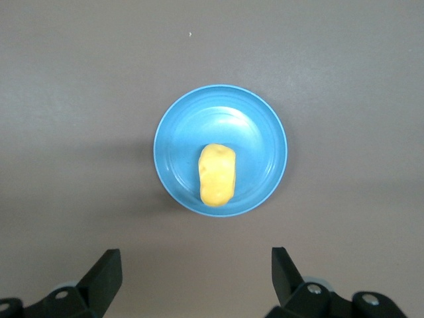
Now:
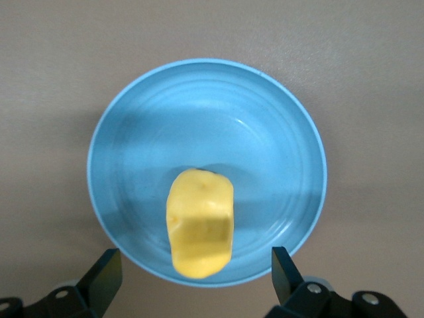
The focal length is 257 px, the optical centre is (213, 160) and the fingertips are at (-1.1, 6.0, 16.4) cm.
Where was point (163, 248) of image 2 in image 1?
[193, 196]
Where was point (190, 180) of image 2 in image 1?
[212, 148]
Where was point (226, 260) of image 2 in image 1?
[231, 194]
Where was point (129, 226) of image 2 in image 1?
[175, 180]
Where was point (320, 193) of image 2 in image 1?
[284, 160]
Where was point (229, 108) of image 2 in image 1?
[233, 112]
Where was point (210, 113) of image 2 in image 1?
[223, 114]
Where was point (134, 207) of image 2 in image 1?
[177, 168]
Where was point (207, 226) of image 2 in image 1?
[221, 173]
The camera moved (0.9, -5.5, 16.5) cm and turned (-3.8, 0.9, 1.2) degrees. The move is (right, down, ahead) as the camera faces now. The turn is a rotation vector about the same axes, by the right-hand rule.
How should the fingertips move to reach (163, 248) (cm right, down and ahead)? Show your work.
In image 1: (193, 196)
Lens distortion: small
Corrected for the turn = (193, 196) rotated by (3.8, -0.9, -1.2) degrees = (190, 179)
Shift in y = 179 - 248 = -69 px
Pixels from centre = 179 - 160 = 19 px
Depth = (focal length * move down - pixels from centre * move ahead) / shift = (257 * (-5.5) - 19 * 16.5) / (-69) = (-1413.5 - 313.5) / (-69) = -1727 / (-69) = 25.0 cm
Right of the camera = (x - centre x) * depth / focal length = (163 - 213) * 25.0 / 257 = -4.9 cm
Down from the camera = (y - centre y) * depth / focal length = (248 - 160) * 25.0 / 257 = 8.6 cm
From the fingertips = (right, down, depth) - fingertips = (-4.9, 8.6, 25.0) - (-1.1, 6.0, 16.4) = (-3.8, 2.6, 8.6) cm
Would the fingertips close on that exact spot? no
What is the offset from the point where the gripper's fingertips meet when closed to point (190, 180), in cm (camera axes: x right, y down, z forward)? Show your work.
In image 1: (212, 148)
Lens distortion: small
Corrected for the turn = (212, 148) rotated by (3.8, -0.9, -1.2) degrees = (208, 131)
Shift in y = 131 - 180 = -49 px
Pixels from centre = 131 - 160 = -29 px
Depth = (focal length * move down - pixels from centre * move ahead) / shift = (257 * (-5.5) - (-29) * 16.5) / (-49) = (-1413.5 - (-478.5)) / (-49) = -935 / (-49) = 19.1 cm
Right of the camera = (x - centre x) * depth / focal length = (190 - 213) * 19.1 / 257 = -1.7 cm
Down from the camera = (y - centre y) * depth / focal length = (180 - 160) * 19.1 / 257 = 1.5 cm
From the fingertips = (right, down, depth) - fingertips = (-1.7, 1.5, 19.1) - (-1.1, 6.0, 16.4) = (-0.6, -4.5, 2.7) cm
Would the fingertips close on that exact spot? no
